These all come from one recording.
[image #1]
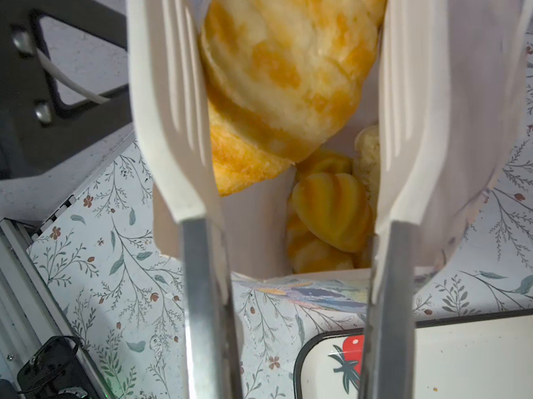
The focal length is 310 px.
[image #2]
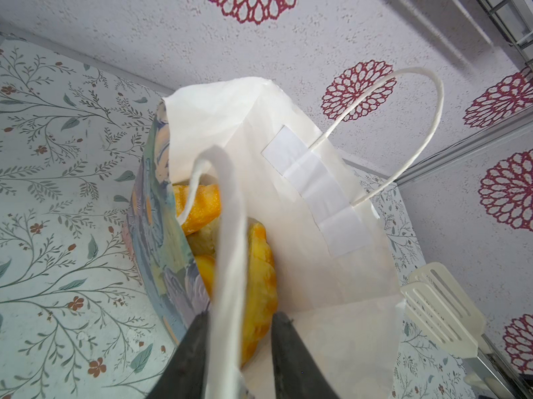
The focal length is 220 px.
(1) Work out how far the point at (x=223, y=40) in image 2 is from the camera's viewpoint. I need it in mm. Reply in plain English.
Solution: 433 millimetres.
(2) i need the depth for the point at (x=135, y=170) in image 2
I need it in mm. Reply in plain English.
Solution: 364 millimetres, roughly.
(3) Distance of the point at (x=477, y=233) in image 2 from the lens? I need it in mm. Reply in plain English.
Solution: 756 millimetres from the camera.
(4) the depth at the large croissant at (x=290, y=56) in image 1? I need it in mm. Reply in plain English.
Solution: 102 millimetres from the camera.
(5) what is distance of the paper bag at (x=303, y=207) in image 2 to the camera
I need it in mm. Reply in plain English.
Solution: Around 249 millimetres.
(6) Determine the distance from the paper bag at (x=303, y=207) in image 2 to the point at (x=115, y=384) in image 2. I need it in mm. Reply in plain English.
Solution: Looks like 300 millimetres.
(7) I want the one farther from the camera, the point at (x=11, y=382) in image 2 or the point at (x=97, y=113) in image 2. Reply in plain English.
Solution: The point at (x=97, y=113) in image 2 is further.
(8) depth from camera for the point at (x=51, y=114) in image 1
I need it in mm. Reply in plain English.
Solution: Its depth is about 125 millimetres.
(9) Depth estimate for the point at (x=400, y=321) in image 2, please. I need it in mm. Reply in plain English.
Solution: It's about 163 millimetres away.
